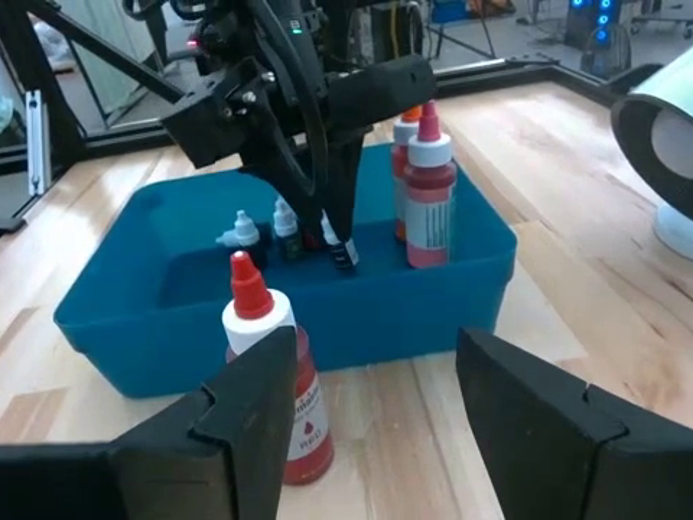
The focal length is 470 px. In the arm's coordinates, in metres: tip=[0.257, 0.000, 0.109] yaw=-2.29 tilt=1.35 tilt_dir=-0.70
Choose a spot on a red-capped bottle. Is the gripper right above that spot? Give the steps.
Red-capped bottle: pixel (259, 311)
Spot straight below the gripper: below the image
Gap right in the image ≈ -0.042 m
Gap up in the image ≈ 0.055 m
Image right, in the arm's axes = (cos(yaw), sin(yaw)) = (cos(-2.29), sin(-2.29)) = (-0.659, -0.752)
Image up, in the arm's axes = (-sin(yaw), cos(yaw)) = (0.752, -0.659)
Move = gap right × image right + gap up × image up = -0.042 × (-0.659, -0.752) + 0.055 × (0.752, -0.659) = (0.069, -0.005) m
Goal = tip + move = (0.257, 0.000) + (0.069, -0.005) = (0.326, -0.005) m
Length of the move = √(0.069² + (-0.005)²) = 0.069 m
Lined up (within 0.02 m)? 0.069 ≥ 0.02, so no
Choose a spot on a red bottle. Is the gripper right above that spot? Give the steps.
Red bottle: pixel (432, 166)
Spot straight below the gripper: below the image
Gap right in the image ≈ 0.049 m
Gap up in the image ≈ 0.201 m
Image right, in the arm's axes = (cos(yaw), sin(yaw)) = (cos(-2.29), sin(-2.29)) = (-0.659, -0.752)
Image up, in the arm's axes = (-sin(yaw), cos(yaw)) = (0.752, -0.659)
Move = gap right × image right + gap up × image up = 0.049 × (-0.659, -0.752) + 0.201 × (0.752, -0.659) = (0.119, -0.169) m
Goal = tip + move = (0.257, 0.000) + (0.119, -0.169) = (0.376, -0.169) m
Length of the move = √(0.119² + (-0.169)²) = 0.207 m
Lined up (within 0.02 m)? 0.207 ≥ 0.02, so no
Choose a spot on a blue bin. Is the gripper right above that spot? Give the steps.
Blue bin: pixel (380, 315)
Spot straight below the gripper: below the image
Gap right in the image ≈ 0.006 m
Gap up in the image ≈ 0.115 m
Image right, in the arm's axes = (cos(yaw), sin(yaw)) = (cos(-2.29), sin(-2.29)) = (-0.659, -0.752)
Image up, in the arm's axes = (-sin(yaw), cos(yaw)) = (0.752, -0.659)
Move = gap right × image right + gap up × image up = 0.006 × (-0.659, -0.752) + 0.115 × (0.752, -0.659) = (0.083, -0.080) m
Goal = tip + move = (0.257, 0.000) + (0.083, -0.080) = (0.340, -0.080) m
Length of the move = √(0.083² + (-0.080)²) = 0.115 m
Lined up (within 0.02 m)? 0.115 ≥ 0.02, so no
